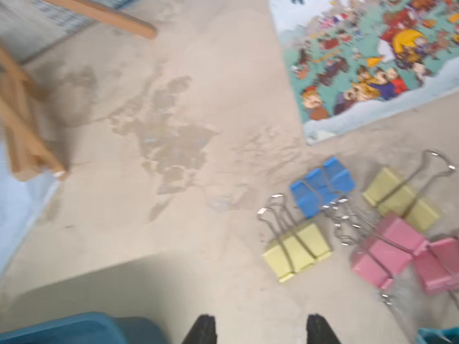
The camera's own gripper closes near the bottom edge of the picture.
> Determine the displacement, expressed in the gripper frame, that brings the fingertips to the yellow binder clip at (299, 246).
3.2 cm right, 6.9 cm down, 12.5 cm forward.
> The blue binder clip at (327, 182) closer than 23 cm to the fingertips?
Yes.
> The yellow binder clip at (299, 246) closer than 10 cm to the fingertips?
No.
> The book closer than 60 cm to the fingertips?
Yes.
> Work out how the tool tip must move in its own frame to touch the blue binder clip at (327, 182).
5.6 cm right, 2.7 cm down, 15.2 cm forward.
